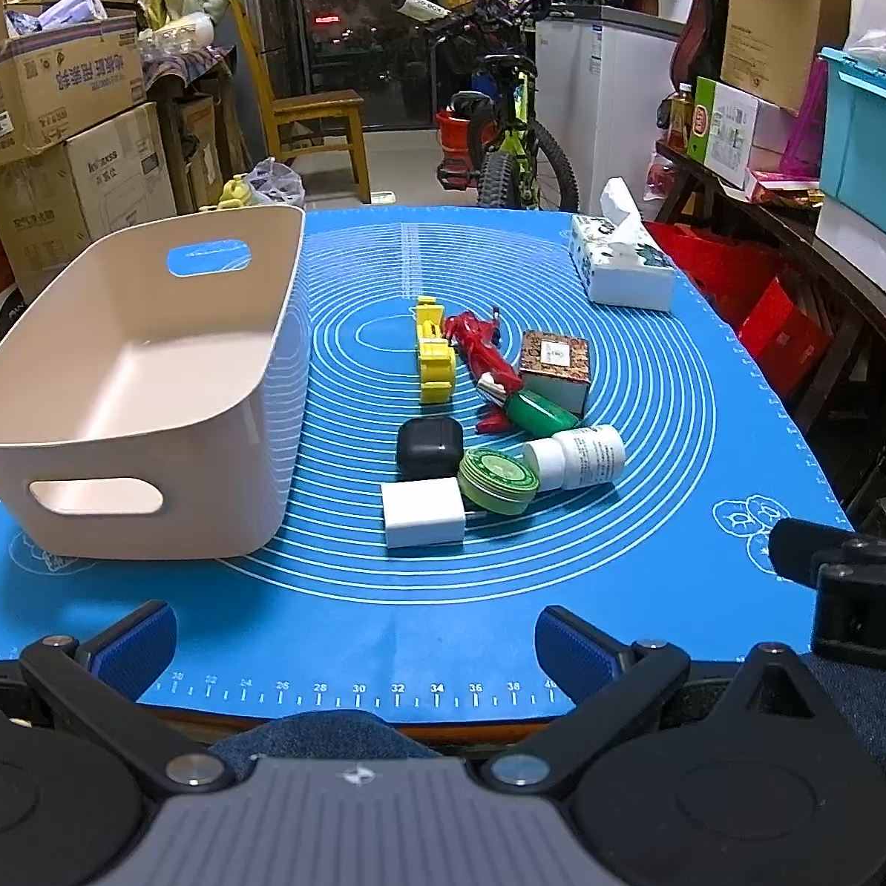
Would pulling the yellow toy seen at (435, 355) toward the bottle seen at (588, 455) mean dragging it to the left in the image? no
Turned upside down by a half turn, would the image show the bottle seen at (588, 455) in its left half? yes
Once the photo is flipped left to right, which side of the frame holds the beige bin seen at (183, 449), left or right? right
